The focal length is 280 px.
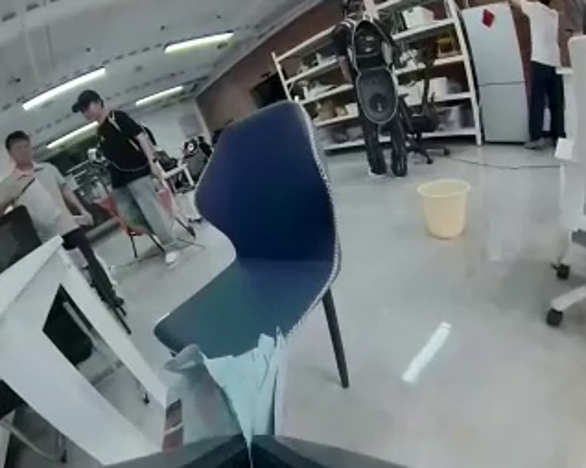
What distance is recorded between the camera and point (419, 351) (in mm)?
869

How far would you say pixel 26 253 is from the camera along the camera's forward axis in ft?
2.913

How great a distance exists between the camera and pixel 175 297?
6.076 ft

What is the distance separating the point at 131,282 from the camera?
2.477 metres

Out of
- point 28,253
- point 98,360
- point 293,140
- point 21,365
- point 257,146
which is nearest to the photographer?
point 21,365

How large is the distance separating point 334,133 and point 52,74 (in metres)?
4.496

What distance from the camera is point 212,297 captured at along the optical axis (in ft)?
2.391

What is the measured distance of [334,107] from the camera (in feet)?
14.837

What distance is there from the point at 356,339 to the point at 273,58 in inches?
201.42

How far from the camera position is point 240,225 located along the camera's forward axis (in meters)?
0.824

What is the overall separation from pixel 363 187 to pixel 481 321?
2.014 meters

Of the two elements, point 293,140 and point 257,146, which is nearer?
point 293,140

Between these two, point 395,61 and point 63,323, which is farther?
point 395,61

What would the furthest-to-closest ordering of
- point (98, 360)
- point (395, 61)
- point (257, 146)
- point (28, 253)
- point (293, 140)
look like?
1. point (395, 61)
2. point (98, 360)
3. point (28, 253)
4. point (257, 146)
5. point (293, 140)

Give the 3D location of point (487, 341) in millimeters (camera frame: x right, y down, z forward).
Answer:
(670, 326, 813)

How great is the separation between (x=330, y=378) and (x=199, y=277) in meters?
1.476

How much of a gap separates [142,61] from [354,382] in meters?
5.923

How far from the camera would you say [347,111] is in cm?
439.1

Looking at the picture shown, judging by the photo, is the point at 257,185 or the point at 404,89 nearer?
the point at 257,185

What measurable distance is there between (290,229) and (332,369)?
0.530 metres

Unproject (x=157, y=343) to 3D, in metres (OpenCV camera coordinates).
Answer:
(-0.776, 0.607, 1.384)

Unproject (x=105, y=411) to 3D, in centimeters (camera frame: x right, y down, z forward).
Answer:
(-21.4, 19.6, 23.0)

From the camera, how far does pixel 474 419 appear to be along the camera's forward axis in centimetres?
59.2
